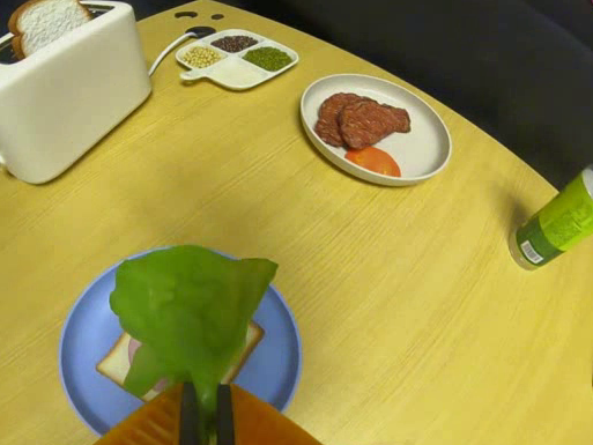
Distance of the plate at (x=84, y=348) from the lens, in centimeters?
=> 25.8 cm.
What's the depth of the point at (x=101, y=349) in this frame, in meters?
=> 0.265 m.
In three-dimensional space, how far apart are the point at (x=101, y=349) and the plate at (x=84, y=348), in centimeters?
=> 1.4 cm.
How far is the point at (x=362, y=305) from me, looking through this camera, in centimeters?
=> 34.7 cm.
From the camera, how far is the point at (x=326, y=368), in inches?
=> 12.1 in.
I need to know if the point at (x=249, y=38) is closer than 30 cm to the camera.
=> No.
